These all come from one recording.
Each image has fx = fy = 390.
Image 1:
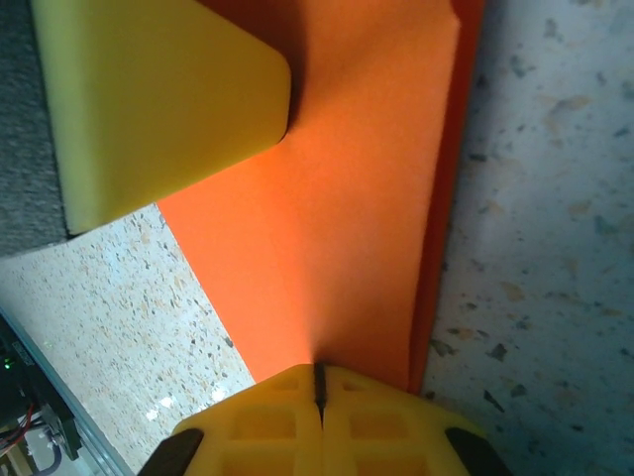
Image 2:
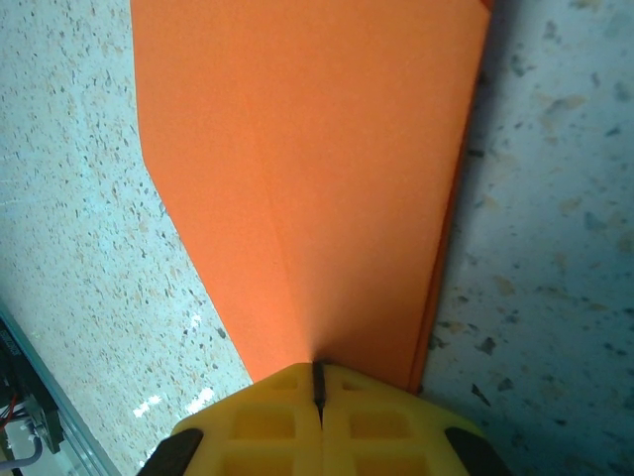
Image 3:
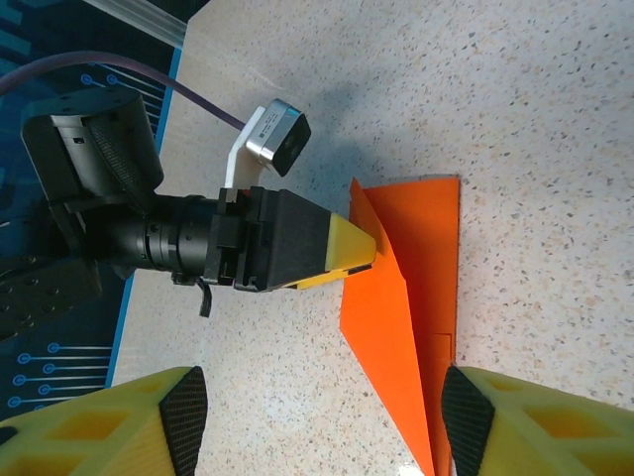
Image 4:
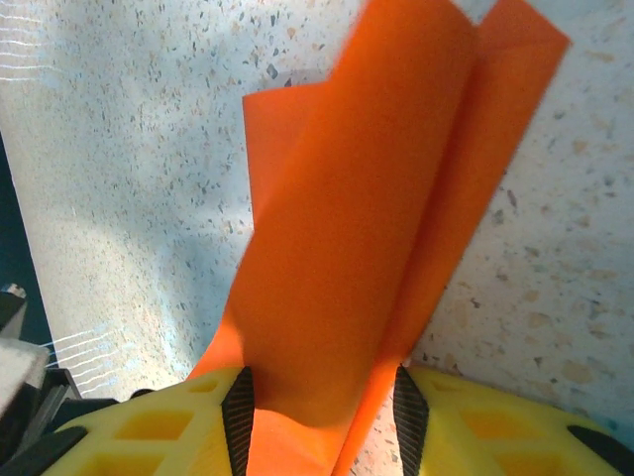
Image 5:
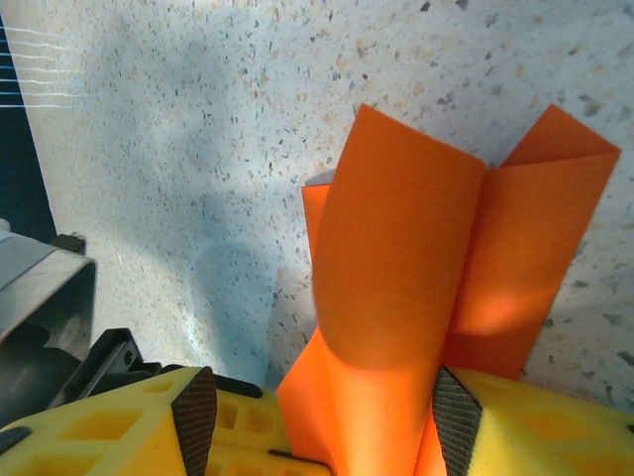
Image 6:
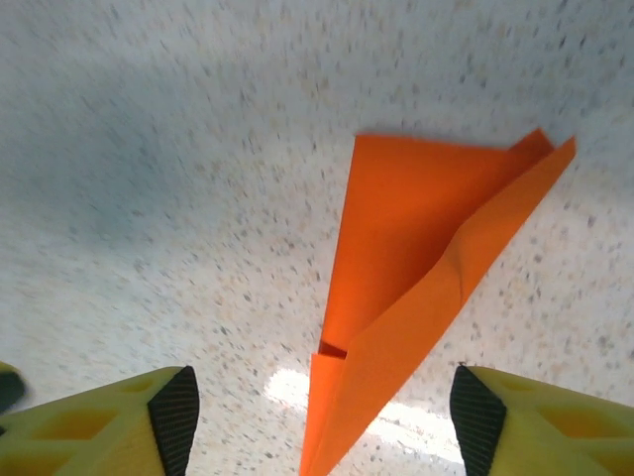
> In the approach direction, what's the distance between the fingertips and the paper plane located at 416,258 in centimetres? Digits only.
8
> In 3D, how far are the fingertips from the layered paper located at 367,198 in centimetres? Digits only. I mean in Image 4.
5
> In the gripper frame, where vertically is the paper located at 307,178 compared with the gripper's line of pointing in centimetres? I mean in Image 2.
up by 5
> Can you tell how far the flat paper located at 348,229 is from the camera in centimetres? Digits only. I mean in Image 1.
7
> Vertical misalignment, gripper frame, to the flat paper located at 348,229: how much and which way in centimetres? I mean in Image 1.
up by 4
